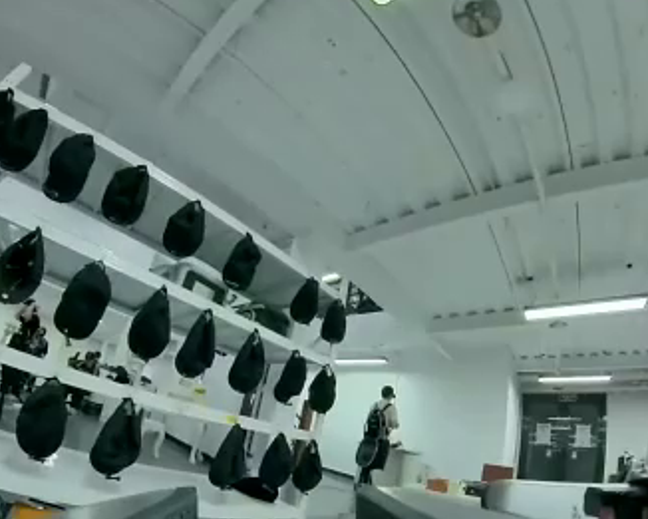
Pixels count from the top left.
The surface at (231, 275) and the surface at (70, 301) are 26.4 in apart.
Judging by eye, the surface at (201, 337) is 41.2 in from the camera.
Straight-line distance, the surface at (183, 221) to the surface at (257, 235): 16.8 in.
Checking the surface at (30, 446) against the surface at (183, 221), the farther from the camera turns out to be the surface at (183, 221).
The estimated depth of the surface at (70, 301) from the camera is 28.8 in.
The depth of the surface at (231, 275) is 50.7 in.
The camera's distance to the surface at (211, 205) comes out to 52.7 in.
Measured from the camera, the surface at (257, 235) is 58.5 in away.
